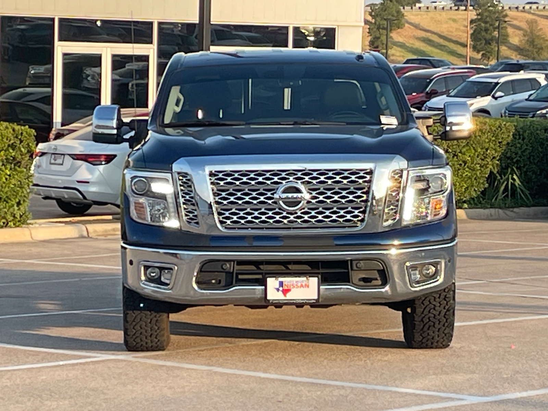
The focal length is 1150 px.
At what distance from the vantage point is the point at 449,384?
666 centimetres

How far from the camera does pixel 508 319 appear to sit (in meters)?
8.82

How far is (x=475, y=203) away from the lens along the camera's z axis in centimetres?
1748

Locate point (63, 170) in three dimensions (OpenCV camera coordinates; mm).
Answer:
(-2805, -467, 15320)

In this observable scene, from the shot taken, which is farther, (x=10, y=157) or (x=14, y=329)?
(x=10, y=157)

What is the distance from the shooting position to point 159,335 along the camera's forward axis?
7.40 m

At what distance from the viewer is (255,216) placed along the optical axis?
695 centimetres

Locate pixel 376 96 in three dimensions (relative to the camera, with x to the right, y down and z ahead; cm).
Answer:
(76, -80, 847)

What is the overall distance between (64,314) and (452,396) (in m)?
3.81

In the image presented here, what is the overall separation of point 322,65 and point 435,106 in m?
25.4

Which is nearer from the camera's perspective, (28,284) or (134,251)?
(134,251)

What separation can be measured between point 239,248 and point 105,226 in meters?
8.11

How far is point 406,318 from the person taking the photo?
7.55 metres

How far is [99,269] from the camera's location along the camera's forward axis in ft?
38.3

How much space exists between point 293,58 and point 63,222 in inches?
291

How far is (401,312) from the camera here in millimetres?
8570

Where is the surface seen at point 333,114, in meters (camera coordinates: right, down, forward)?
(0.42, -0.65, 8.23)

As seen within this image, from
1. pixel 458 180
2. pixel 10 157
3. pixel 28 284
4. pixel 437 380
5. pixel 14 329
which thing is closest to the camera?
pixel 437 380

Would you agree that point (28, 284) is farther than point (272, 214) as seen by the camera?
Yes

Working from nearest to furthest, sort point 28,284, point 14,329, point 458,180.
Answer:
1. point 14,329
2. point 28,284
3. point 458,180

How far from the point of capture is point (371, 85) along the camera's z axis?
28.1 ft

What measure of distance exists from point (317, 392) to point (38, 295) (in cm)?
425

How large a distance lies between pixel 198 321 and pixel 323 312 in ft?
3.46
